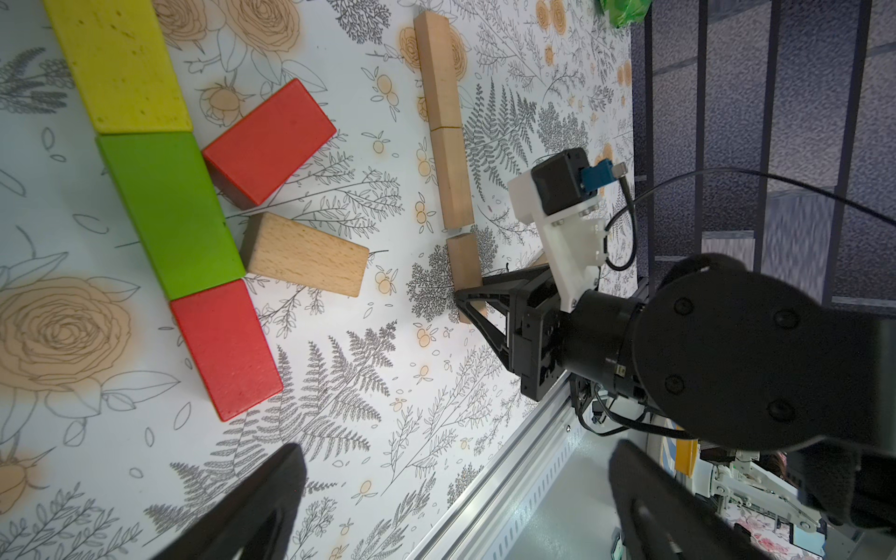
Please state the horizontal and vertical adjustment that aligns the gripper's axis with the yellow block located at (107,31). Measure in meters. Answer in a sentence. Getting the TCP in line with the yellow block located at (107,31) takes 0.124 m left and 0.111 m up.
camera to the red block located at (216,318) distance pls
Measure in meters. Answer in a sentence. The red block located at (216,318) sits 0.140 m from the camera.
How far forward along the tool axis does the yellow block located at (107,31) sit relative to the gripper's fingertips, in meters? Answer in a sentence. In the gripper's forward direction, the gap from the tips to the yellow block located at (107,31) measures 0.075 m.
Would you say the red block located at (216,318) is left or right of the gripper? Answer in a sentence. The side of the gripper that the red block located at (216,318) is on is the left.
